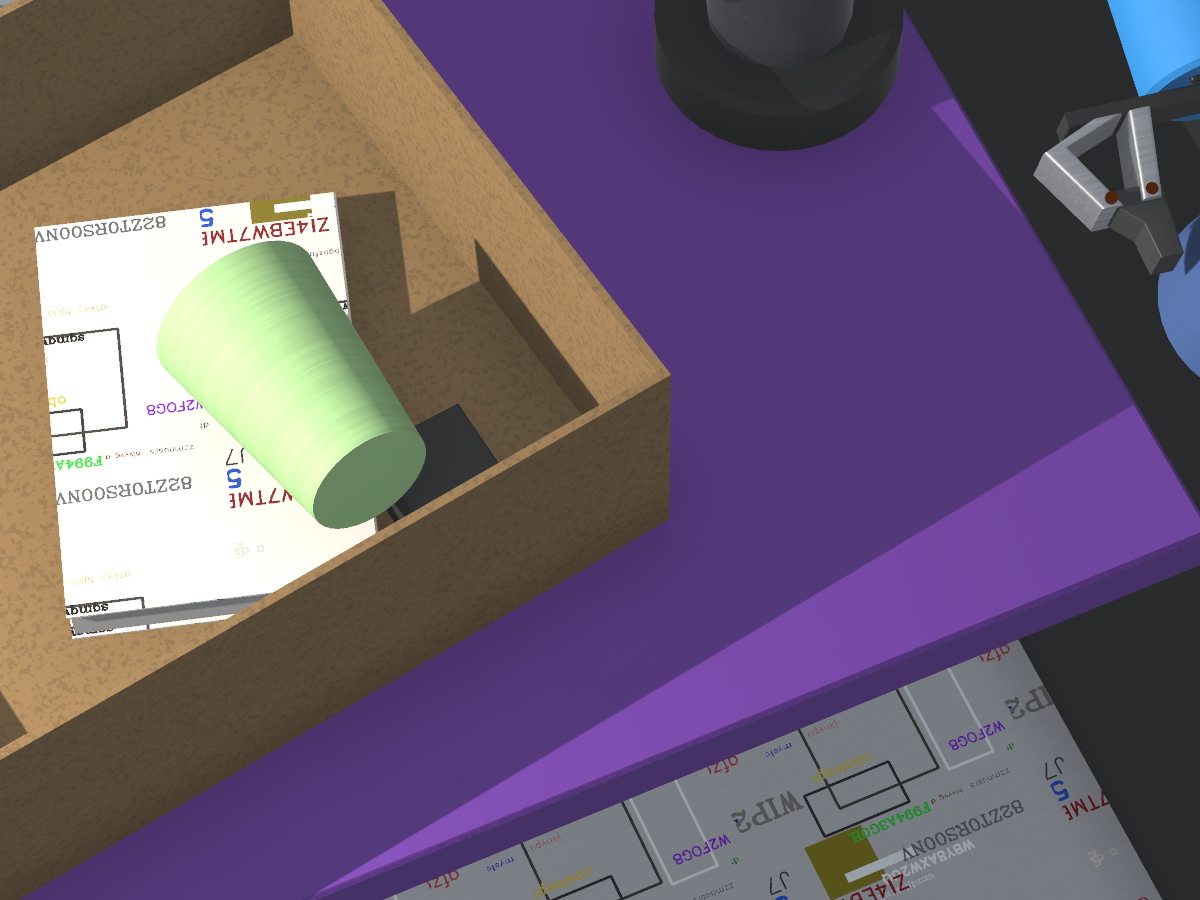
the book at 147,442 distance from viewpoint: 1.7 meters.
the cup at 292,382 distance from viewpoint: 1.6 meters.
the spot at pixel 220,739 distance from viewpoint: 1.6 meters.
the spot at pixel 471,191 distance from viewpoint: 1.7 meters.
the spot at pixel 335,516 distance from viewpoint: 1.7 meters.
